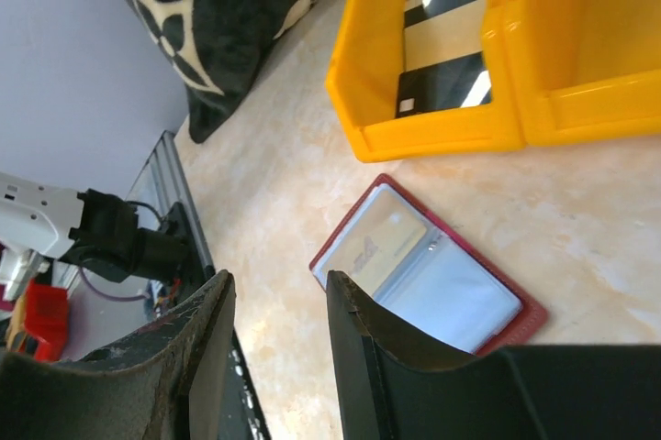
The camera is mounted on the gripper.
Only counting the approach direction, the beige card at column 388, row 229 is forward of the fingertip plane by 4.1 inches.
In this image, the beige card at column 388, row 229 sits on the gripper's right.
